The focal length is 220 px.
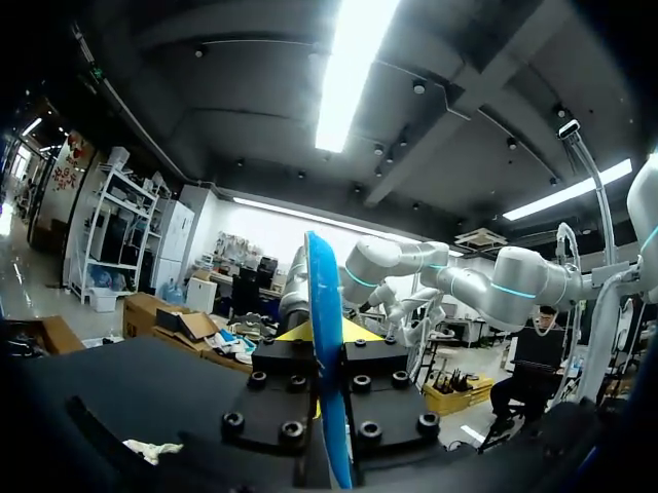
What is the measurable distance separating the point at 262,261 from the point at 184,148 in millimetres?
2926

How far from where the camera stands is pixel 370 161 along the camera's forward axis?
3.680 meters

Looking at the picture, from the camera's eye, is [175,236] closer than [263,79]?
No

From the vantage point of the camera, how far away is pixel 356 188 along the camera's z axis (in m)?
4.719

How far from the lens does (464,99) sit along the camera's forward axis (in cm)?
149.5

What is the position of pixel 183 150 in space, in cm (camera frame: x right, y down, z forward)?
(-293.2, -180.0, 331.3)

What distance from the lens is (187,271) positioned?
389.6cm

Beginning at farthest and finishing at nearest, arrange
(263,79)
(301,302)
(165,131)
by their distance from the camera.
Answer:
(165,131)
(263,79)
(301,302)

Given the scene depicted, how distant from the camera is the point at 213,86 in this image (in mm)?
2279

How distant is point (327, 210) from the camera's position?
15.323 feet

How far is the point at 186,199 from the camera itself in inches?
163.46

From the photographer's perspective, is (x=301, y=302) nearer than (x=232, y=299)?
Yes

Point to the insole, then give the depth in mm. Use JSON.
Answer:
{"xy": [326, 340], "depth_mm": 84}

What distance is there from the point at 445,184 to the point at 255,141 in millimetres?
3772

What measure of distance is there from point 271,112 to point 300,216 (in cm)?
258.1

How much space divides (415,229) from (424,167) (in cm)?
179.4

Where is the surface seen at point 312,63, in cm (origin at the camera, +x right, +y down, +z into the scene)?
(-22.3, -207.5, 189.8)

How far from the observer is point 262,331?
141.8 centimetres
